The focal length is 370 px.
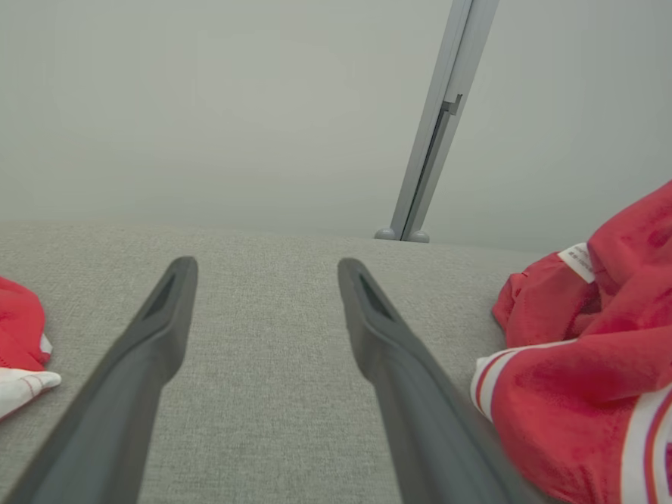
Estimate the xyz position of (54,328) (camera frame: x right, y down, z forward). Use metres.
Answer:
(-0.198, 0.055, 0.236)

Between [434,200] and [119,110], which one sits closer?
[119,110]

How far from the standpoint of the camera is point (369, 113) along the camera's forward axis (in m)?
0.65

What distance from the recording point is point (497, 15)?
59.5 cm

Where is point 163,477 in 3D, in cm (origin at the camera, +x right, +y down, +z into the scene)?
(-8.5, 11.3, 17.4)

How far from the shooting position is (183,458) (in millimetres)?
184

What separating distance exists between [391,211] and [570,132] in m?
0.34

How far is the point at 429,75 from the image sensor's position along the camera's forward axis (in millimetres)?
630

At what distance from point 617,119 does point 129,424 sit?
2.880 feet

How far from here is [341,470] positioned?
7.77 inches

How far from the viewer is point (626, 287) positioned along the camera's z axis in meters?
0.22

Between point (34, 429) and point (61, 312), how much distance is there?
0.321 ft

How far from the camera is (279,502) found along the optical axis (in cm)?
17.8

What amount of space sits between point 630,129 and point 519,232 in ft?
0.84

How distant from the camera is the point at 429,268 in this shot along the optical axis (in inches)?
15.78

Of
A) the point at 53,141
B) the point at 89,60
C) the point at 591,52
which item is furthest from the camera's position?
the point at 591,52

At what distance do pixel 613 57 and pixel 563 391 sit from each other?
0.68m

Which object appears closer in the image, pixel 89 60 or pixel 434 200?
pixel 89 60

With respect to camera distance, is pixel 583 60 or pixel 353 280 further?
pixel 583 60

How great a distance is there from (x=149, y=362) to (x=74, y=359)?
205mm

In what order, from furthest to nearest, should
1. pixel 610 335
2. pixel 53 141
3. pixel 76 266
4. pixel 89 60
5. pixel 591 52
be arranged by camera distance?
1. pixel 591 52
2. pixel 53 141
3. pixel 89 60
4. pixel 76 266
5. pixel 610 335

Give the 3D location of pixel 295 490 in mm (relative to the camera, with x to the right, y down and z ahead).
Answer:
(-20, 119, 184)

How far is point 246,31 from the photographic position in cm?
55.0
